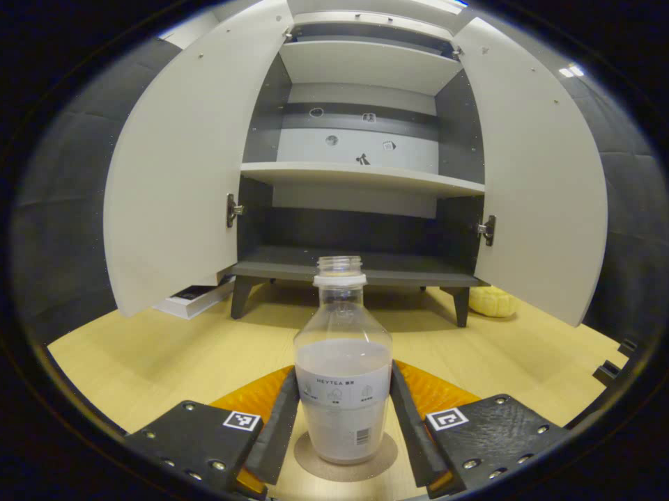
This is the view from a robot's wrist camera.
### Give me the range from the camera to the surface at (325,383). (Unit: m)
Estimated at 0.097 metres.

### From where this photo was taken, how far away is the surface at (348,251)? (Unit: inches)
The surface at (348,251) sits about 23.3 inches away.

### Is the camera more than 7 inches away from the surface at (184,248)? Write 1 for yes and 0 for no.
1

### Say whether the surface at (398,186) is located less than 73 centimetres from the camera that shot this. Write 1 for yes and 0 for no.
1

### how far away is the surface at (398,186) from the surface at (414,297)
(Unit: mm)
Roughly 359 millimetres.

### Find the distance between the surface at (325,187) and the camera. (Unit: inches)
Its depth is about 23.1 inches.

